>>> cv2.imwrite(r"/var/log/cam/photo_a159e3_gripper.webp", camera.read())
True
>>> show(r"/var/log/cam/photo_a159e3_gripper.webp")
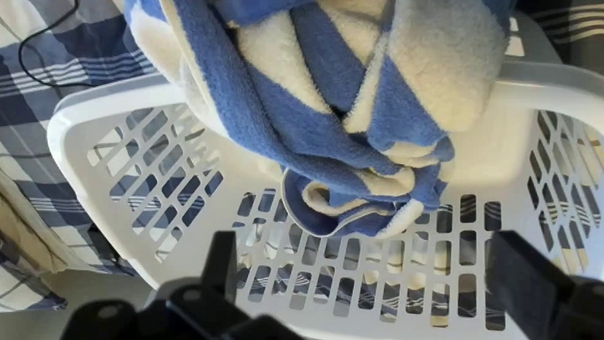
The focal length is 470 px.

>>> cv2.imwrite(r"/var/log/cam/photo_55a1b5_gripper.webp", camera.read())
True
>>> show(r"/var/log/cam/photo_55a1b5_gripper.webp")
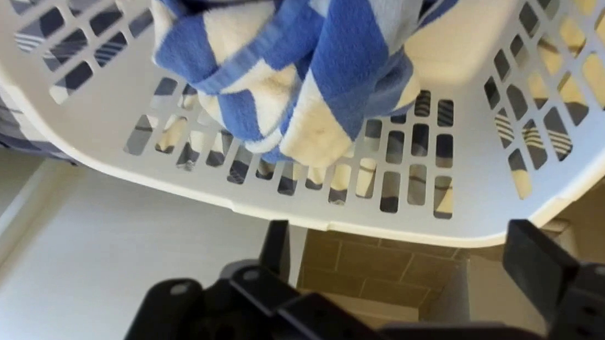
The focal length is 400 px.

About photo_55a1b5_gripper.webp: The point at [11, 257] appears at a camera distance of 1.24 m.
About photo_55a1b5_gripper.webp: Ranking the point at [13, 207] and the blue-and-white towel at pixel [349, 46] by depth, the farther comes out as the point at [13, 207].
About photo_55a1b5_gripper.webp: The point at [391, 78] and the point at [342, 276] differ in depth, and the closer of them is the point at [391, 78].
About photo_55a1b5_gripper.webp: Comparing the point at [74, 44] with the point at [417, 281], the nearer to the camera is the point at [74, 44].
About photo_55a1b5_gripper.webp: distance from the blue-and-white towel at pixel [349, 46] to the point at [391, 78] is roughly 0.12 m
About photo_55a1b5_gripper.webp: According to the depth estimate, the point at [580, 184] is 0.36 m from the camera.
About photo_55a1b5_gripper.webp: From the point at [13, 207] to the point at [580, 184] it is 1.50 m.
